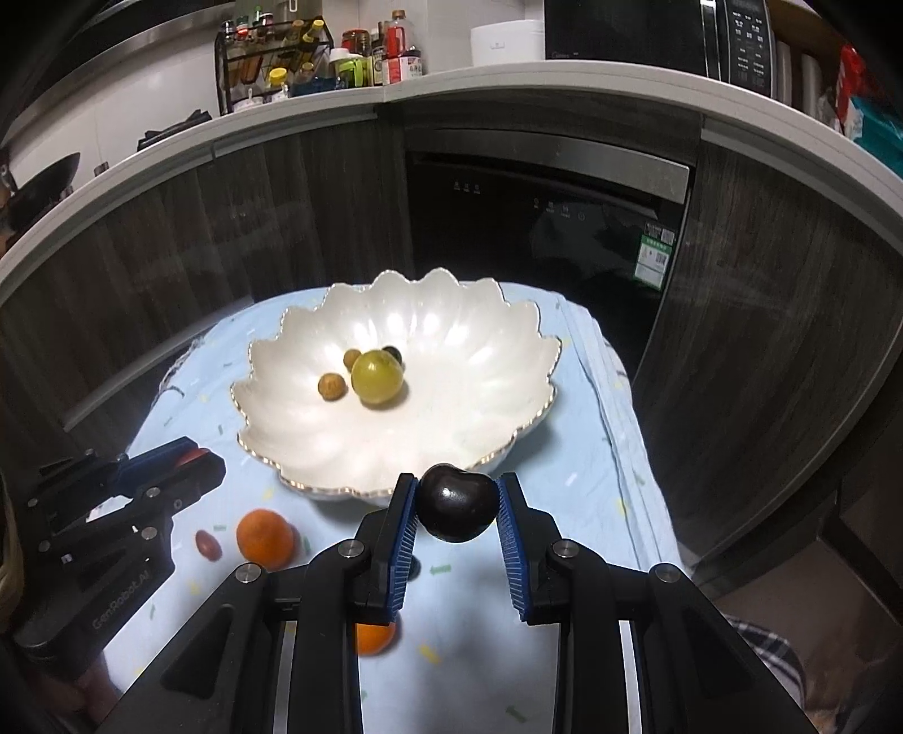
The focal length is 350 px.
(1) Does `assert z(the green fruit near <377, 378>) <= z(the dark cherry near <456, 503>)` pass, with z the distance along the camera's optical axis?
Solution: no
(2) If the two objects were actually the same size, which would look smaller in the image, the dark cherry near <456, 503> or the green fruit near <377, 378>?
Solution: the green fruit
